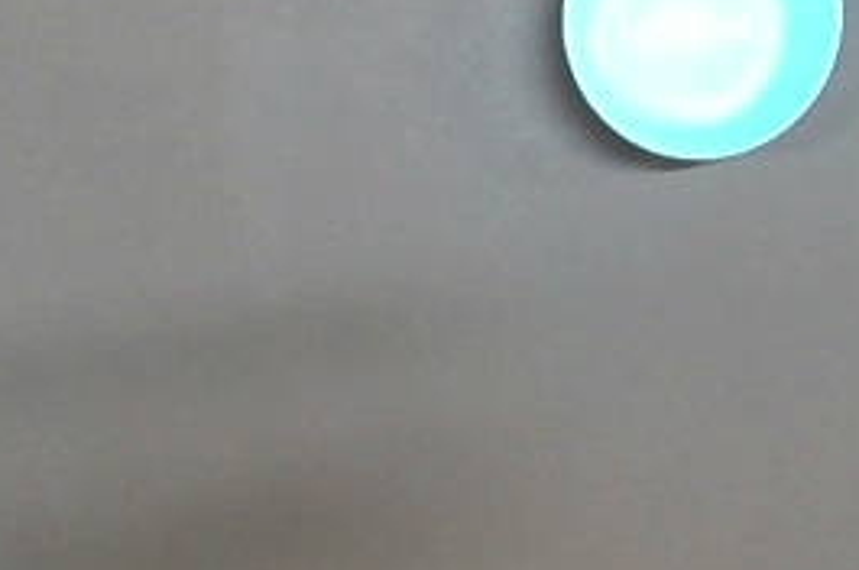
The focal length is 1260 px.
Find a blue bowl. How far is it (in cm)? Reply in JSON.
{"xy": [701, 8], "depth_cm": 57.0}
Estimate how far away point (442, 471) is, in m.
0.601
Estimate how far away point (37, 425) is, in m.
0.602
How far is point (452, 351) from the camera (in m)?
0.593
